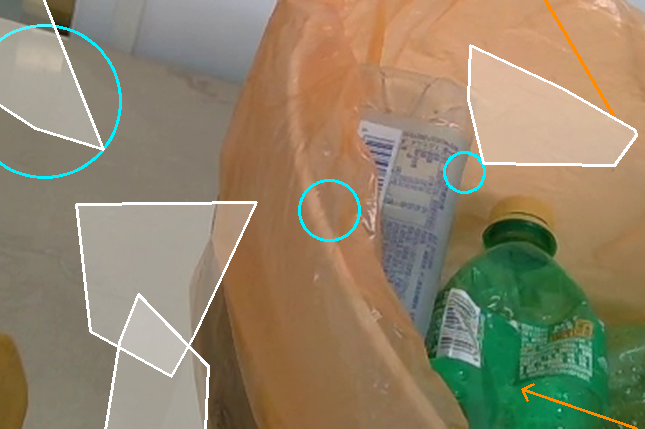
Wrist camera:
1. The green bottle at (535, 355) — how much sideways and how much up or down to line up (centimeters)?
7.5 cm right and 11.1 cm down.
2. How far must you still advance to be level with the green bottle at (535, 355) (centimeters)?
10.6 cm ahead.
